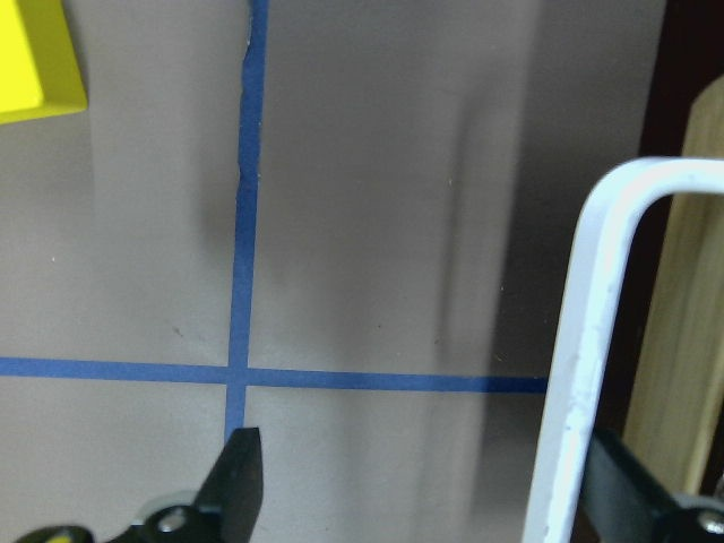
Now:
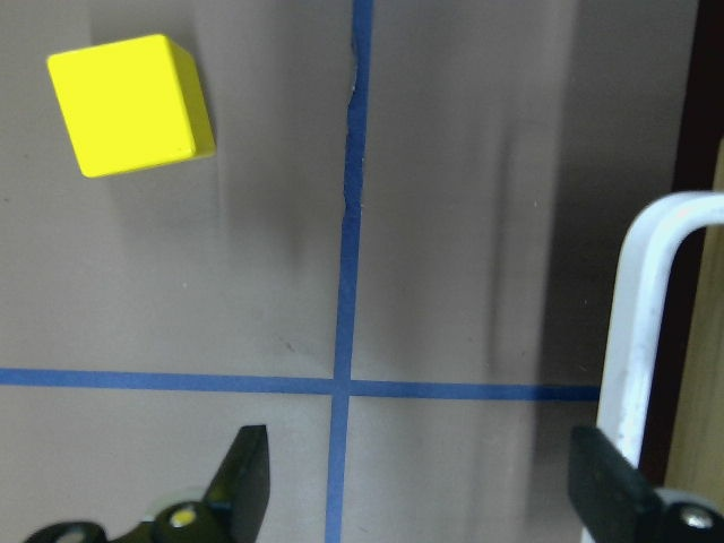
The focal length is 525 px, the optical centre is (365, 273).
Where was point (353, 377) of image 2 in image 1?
[251, 365]
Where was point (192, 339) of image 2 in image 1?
[64, 321]
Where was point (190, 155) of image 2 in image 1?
[41, 105]
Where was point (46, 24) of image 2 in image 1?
out of view
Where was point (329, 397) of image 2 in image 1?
[224, 386]
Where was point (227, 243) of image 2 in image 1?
[104, 213]
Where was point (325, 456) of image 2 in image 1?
[219, 450]
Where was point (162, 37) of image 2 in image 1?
out of view
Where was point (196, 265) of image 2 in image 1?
[66, 236]
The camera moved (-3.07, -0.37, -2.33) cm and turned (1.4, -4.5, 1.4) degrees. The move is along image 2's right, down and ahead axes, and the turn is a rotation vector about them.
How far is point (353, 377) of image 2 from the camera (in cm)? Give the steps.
Match in image 1: (251, 365)
Lens distortion: small
Corrected for the turn = (251, 365) rotated by (-1.4, 4.5, -1.4) degrees = (296, 379)
Parallax in x = 296 - 353 = -57 px
Pixels from centre = 296 - 365 = -69 px
Depth = (focal length * move right - pixels from centre * move ahead) / parallax = (525 * (-3.07) - (-69) * (-2.33)) / (-57) = (-1611.75 - 160.77) / (-57) = -1772.52 / (-57) = 31.1 cm
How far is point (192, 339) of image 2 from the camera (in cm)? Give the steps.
Match in image 1: (64, 321)
Lens distortion: small
Corrected for the turn = (64, 321) rotated by (-1.4, 4.5, -1.4) degrees = (117, 338)
Parallax in x = 117 - 192 = -75 px
Pixels from centre = 117 - 365 = -248 px
Depth = (focal length * move right - pixels from centre * move ahead) / parallax = (525 * (-3.07) - (-248) * (-2.33)) / (-75) = (-1611.75 - 577.84) / (-75) = -2189.59 / (-75) = 29.2 cm
